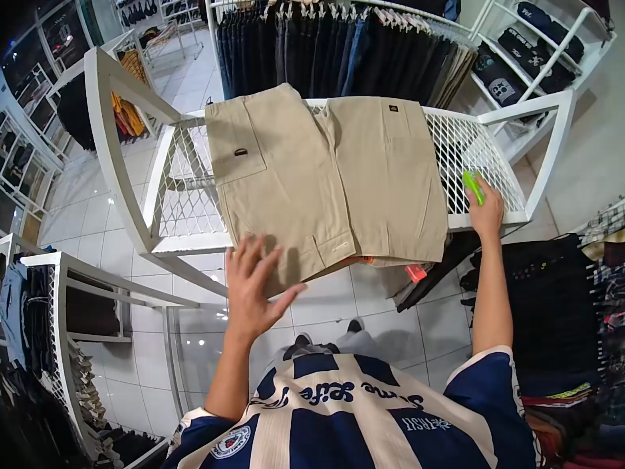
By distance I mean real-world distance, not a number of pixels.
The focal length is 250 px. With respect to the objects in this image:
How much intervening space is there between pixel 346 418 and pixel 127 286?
69.99 inches

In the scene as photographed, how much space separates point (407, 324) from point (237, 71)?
176.8 cm

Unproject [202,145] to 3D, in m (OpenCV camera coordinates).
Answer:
(-0.267, -0.210, 0.522)

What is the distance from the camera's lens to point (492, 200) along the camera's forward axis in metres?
0.41

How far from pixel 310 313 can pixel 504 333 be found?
123.3 centimetres

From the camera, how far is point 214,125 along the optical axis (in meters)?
0.53

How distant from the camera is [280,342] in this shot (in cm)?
136.4

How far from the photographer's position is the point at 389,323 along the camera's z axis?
1.40 metres

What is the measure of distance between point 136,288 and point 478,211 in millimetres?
1888

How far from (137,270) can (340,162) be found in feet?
5.70

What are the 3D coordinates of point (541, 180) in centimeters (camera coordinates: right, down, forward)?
(59.7, -14.6, 42.4)

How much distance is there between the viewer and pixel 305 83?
3.867 ft

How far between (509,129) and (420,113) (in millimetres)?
1323

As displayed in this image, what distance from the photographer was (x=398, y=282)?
0.92 metres

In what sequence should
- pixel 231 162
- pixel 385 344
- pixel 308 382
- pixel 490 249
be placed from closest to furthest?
1. pixel 308 382
2. pixel 490 249
3. pixel 231 162
4. pixel 385 344

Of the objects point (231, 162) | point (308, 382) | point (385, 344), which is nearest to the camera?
point (308, 382)

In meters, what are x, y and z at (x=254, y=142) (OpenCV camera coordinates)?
(-0.132, -0.202, 0.510)

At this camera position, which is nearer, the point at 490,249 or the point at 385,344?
the point at 490,249

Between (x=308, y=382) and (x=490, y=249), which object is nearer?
(x=308, y=382)

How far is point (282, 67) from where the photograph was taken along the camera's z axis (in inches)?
42.30

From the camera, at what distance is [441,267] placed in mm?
713

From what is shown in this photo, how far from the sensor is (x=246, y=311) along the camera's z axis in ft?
1.19
